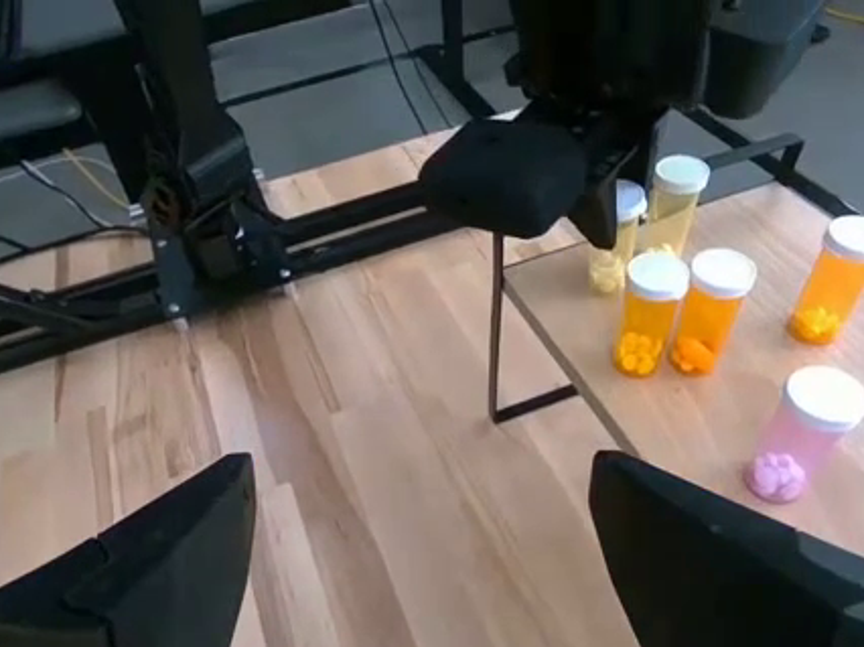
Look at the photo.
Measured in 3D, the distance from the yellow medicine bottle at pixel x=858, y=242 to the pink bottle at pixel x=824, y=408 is 103 mm.
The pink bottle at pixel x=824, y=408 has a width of 25 mm.
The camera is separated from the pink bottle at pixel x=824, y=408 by 238 mm.
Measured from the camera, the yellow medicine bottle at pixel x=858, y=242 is 291 mm away.
